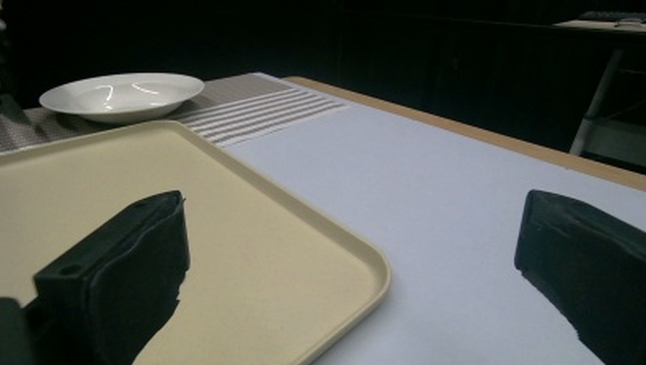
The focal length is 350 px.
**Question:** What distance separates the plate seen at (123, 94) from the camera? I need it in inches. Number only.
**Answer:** 21.4

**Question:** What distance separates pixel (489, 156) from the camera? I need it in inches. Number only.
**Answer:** 15.8

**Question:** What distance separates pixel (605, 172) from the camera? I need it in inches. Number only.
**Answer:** 15.1

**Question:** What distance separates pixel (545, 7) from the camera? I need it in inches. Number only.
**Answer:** 58.1

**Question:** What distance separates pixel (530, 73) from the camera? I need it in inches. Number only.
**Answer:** 59.2

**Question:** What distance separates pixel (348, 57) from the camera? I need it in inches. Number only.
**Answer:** 62.9

